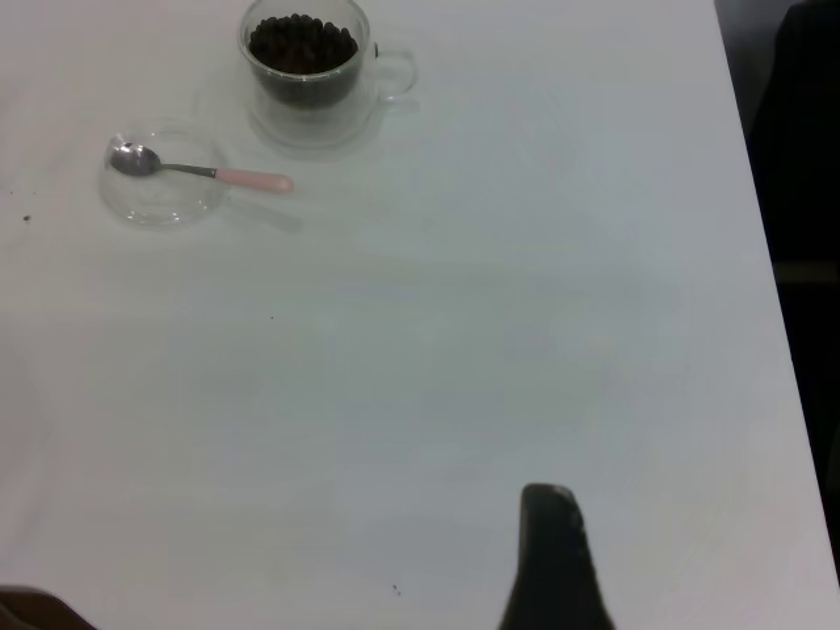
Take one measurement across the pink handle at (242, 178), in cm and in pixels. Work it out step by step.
Real size ≈ 5.5 cm
Edge pixels: (215, 174), (293, 186)
Size in the image = √((293 - 215)² + (186 - 174)²) = 79 px
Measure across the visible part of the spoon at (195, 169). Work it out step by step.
Real size ≈ 12.9 cm
Edge pixels: (110, 155), (292, 186)
Size in the image = √((292 - 110)² + (186 - 155)²) = 185 px
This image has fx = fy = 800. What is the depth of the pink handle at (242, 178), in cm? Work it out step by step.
Depth = focal length · real size / size in the image = 800 · 5.5 / 79 = 55.7 cm
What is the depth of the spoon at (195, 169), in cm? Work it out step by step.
Depth = focal length · real size / size in the image = 800 · 12.9 / 185 = 55.8 cm
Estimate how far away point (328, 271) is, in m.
0.533
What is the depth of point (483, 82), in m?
0.619
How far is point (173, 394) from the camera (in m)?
0.487
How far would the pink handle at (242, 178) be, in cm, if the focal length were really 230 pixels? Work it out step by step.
Depth = focal length · real size / size in the image = 230 · 5.5 / 79 = 16.0 cm
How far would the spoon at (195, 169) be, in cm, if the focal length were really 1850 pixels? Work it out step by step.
Depth = focal length · real size / size in the image = 1850 · 12.9 / 185 = 129.0 cm
